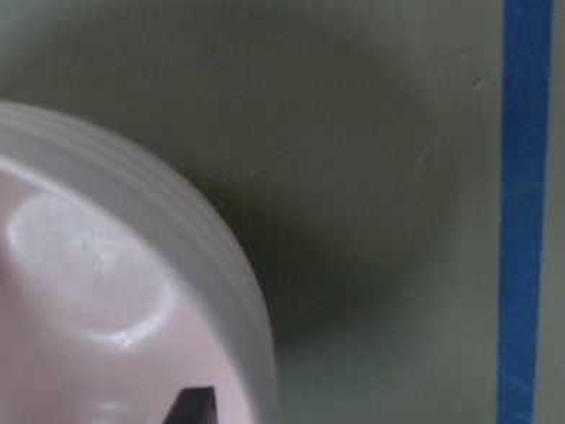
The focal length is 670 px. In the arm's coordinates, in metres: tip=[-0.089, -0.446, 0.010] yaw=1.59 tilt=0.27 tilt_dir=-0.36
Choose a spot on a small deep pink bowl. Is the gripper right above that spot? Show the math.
Small deep pink bowl: at (26, 332)
Where the gripper would land: (412, 356)
Gap right in the picture ≈ -0.101 m
Gap up in the picture ≈ 0.009 m
Picture right, in the arm's axes = (cos(yaw), sin(yaw)) = (cos(1.59), sin(1.59)) = (-0.019, 1.000)
Picture up, in the arm's axes = (-sin(yaw), cos(yaw)) = (-1.000, -0.019)
Move = gap right × picture right + gap up × picture up = -0.101 × (-0.019, 1.000) + 0.009 × (-1.000, -0.019) = (-0.007, -0.101) m
New position = tip + move = (-0.089, -0.446) + (-0.007, -0.101) = (-0.096, -0.547) m
Length of the move = √((-0.007)² + (-0.101)²) = 0.101 m
Lined up (within 0.02 m)? 0.101 ≥ 0.02, so no
